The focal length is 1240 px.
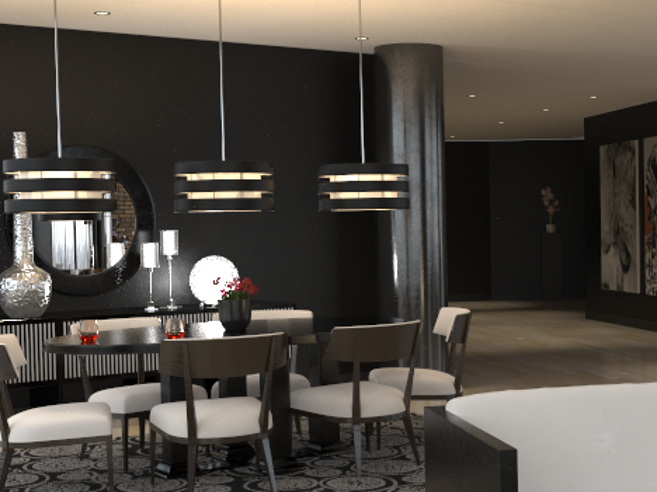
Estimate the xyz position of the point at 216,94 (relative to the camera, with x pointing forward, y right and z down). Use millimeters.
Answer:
(9490, -828, -1139)

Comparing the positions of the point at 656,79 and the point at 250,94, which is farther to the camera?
the point at 656,79

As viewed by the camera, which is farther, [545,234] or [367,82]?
[545,234]

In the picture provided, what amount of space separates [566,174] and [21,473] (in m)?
15.3

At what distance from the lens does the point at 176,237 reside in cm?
901

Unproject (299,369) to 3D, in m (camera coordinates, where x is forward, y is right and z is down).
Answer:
(9.86, -0.22, 0.98)

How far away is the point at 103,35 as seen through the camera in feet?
29.6

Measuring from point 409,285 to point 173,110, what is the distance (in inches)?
87.5

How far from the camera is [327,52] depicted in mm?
9998

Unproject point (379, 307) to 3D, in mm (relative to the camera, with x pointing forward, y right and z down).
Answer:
(9893, 413, 494)

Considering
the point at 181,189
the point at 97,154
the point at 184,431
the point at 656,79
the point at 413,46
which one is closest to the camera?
the point at 184,431

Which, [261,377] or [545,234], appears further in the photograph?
[545,234]

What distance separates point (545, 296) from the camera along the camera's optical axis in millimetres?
20661

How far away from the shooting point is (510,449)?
122 inches

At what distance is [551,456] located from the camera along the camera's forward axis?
3.72 metres

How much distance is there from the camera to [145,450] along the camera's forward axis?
7.44 m

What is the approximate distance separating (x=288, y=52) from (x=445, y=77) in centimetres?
256

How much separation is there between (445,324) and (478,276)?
13.5 m

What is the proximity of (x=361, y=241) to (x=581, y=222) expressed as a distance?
11398 mm

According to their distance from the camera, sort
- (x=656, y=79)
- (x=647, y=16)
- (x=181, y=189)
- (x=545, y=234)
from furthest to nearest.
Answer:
(x=545, y=234) > (x=656, y=79) > (x=647, y=16) > (x=181, y=189)

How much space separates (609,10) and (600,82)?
4.27 m

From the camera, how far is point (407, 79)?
9.64m

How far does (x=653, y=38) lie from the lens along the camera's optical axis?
31.0 ft
